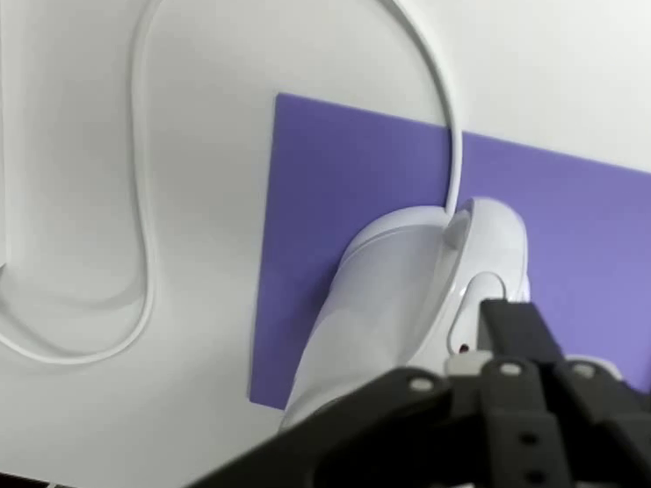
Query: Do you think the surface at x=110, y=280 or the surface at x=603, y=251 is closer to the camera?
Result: Going with the surface at x=603, y=251.
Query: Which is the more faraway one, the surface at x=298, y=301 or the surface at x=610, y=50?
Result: I think the surface at x=298, y=301.
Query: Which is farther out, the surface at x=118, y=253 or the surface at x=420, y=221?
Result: The surface at x=118, y=253, by depth.
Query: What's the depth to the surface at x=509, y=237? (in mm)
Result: Depth: 280 mm.
